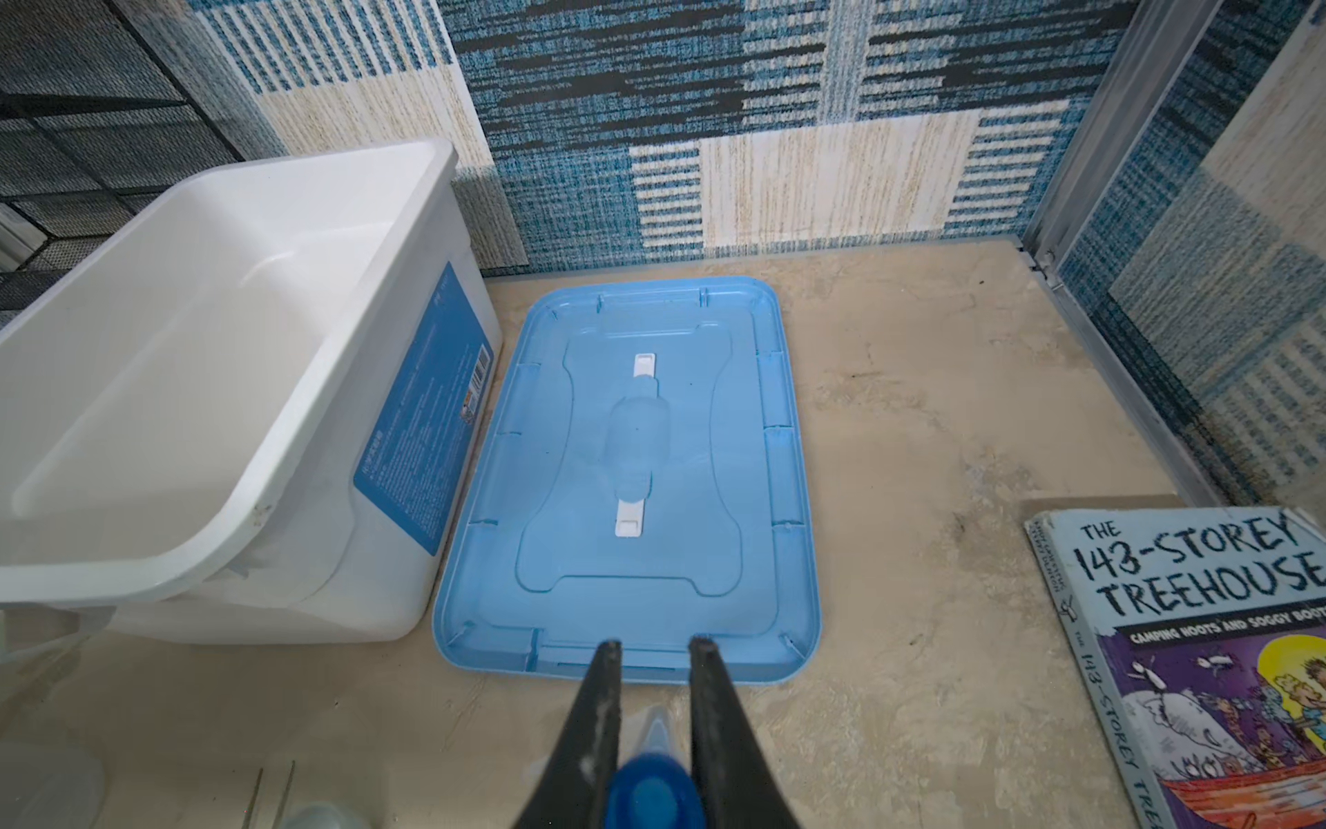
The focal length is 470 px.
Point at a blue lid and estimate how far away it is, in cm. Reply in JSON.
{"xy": [632, 530], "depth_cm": 32.9}
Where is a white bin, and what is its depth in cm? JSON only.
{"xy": [200, 358], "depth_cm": 36.3}
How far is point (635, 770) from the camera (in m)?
0.07
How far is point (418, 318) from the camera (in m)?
0.31
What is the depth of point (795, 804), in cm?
23.9
